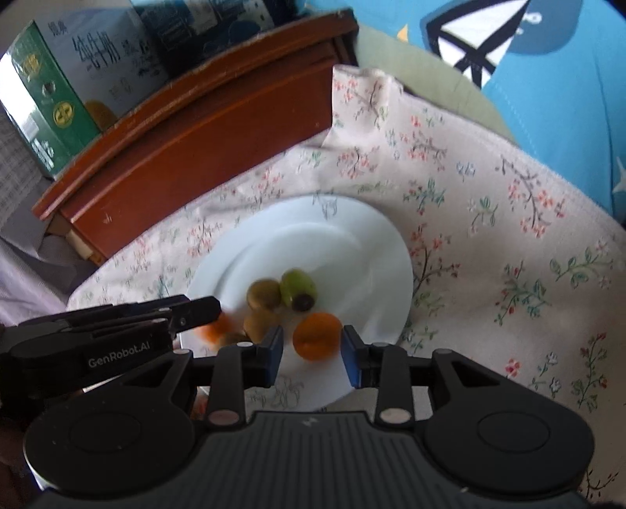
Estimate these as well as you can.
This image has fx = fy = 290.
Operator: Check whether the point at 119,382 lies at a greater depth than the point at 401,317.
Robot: no
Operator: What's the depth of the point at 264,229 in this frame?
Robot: 29.1 cm
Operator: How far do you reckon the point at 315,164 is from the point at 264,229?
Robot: 10.6 cm
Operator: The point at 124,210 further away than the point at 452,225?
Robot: yes
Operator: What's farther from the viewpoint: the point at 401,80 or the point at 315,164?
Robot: the point at 315,164
